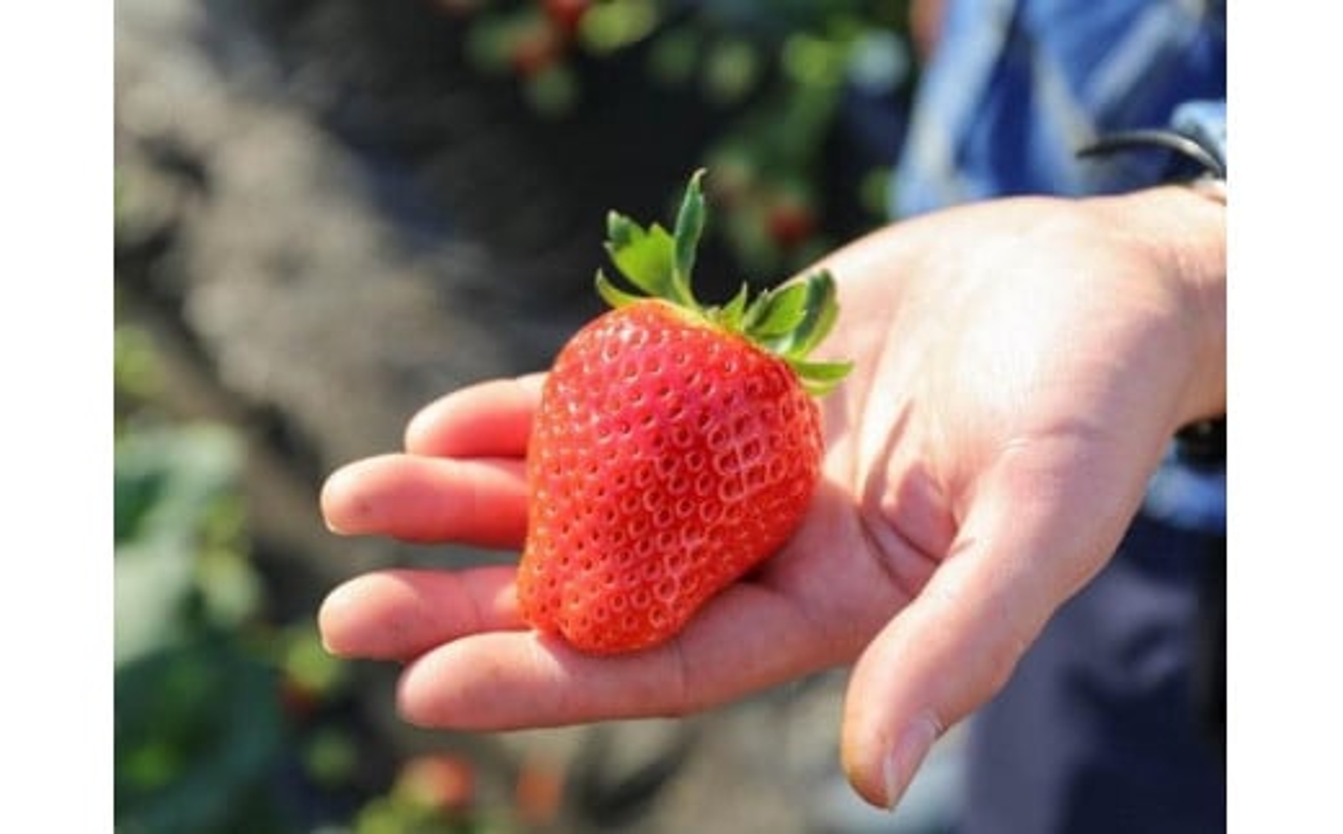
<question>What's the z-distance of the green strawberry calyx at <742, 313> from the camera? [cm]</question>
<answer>50.6cm</answer>
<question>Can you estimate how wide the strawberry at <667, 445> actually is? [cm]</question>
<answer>4.6cm</answer>
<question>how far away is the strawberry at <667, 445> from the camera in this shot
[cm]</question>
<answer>49.2cm</answer>
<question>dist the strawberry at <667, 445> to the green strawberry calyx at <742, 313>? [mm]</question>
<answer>29mm</answer>
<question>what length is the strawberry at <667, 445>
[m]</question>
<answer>0.079m</answer>
